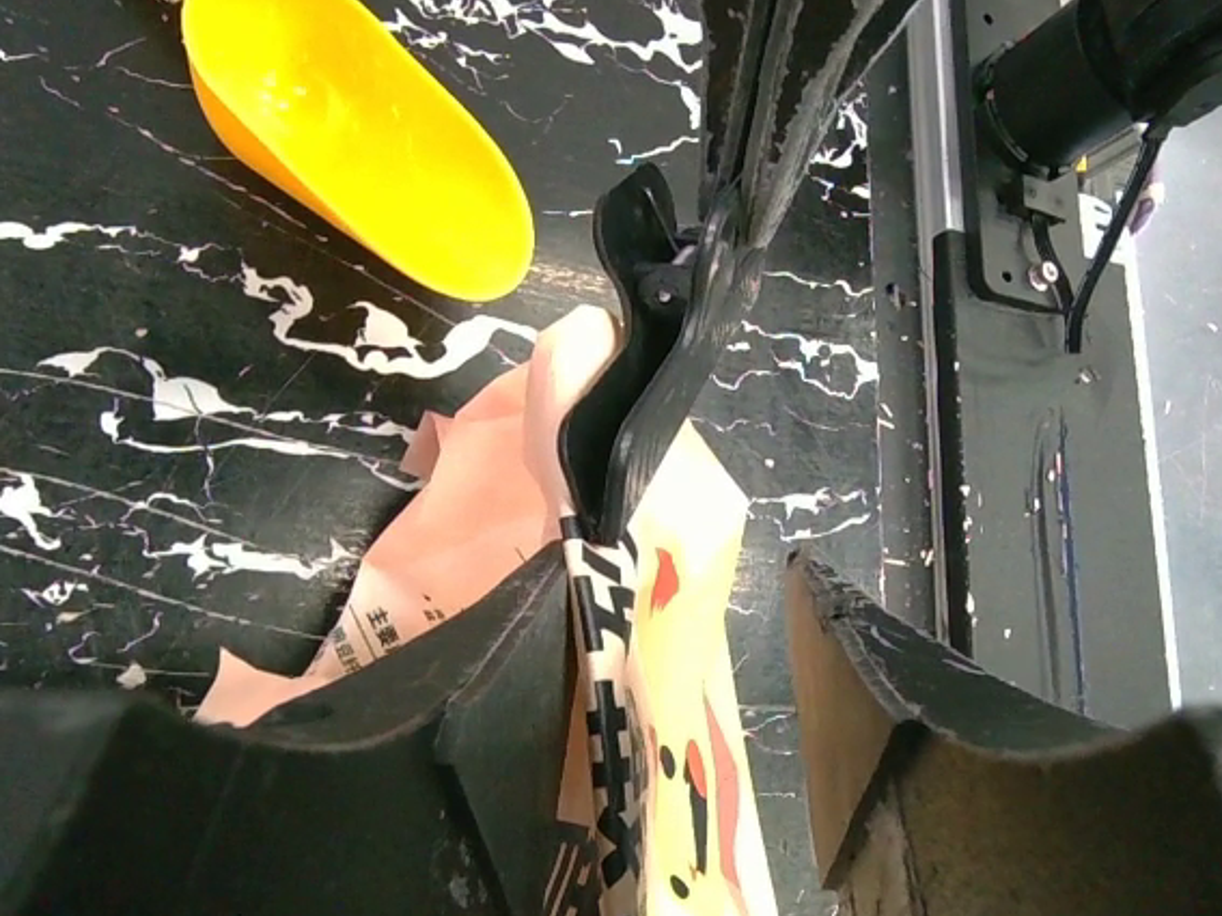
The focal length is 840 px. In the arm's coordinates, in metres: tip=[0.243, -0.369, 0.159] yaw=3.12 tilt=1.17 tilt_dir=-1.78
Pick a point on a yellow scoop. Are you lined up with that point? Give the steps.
Yellow scoop: at (309, 91)
Where the gripper would land if lowered vertically: (636, 578)
Gap right in the image ~ -0.078 m
Gap up in the image ~ 0.158 m
Image right, in the arm's axes = (cos(yaw), sin(yaw)) = (cos(3.12), sin(3.12)) = (-1.000, 0.022)
Image up, in the arm's axes = (-sin(yaw), cos(yaw)) = (-0.022, -1.000)
Move = gap right * image right + gap up * image up = -0.078 * (-1.000, 0.022) + 0.158 * (-0.022, -1.000) = (0.075, -0.160) m
Target = tip + move = (0.243, -0.369) + (0.075, -0.160) = (0.318, -0.529) m
Distance to move = sqrt(0.075**2 + (-0.160)**2) = 0.177 m
Lined up (within 0.02 m)? 0.177 >= 0.02, so no
